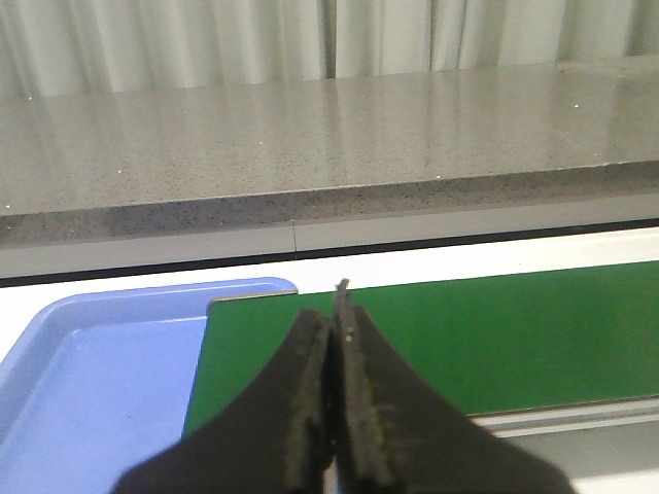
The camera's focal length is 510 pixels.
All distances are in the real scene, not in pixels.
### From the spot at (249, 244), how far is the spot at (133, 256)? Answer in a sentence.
The vector from the spot at (249, 244) to the spot at (133, 256) has a length of 0.137 m.

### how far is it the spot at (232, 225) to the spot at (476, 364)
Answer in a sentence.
The distance from the spot at (232, 225) to the spot at (476, 364) is 0.339 m.

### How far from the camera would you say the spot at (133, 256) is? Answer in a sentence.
The spot at (133, 256) lies at roughly 0.605 m from the camera.

